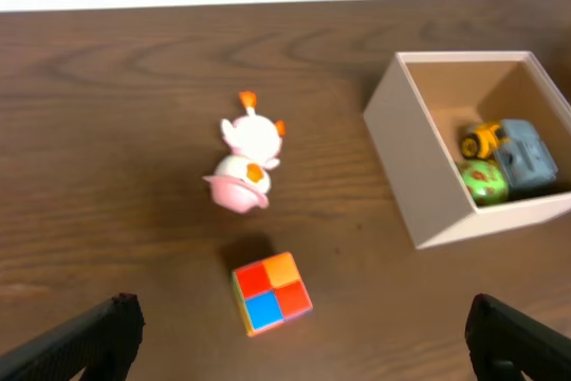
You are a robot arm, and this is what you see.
To get my fingers lined up with the colour cube located at 273,300, which way and how far do I move sideways? (Unit: cm) Round it. Format: JSON Count right as positive. -> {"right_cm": -2}
How much farther forward along the gripper's pointing direction is the colour cube located at 273,300 than the fingertips? (Unit: cm) Round it. Format: JSON -> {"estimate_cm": 13}
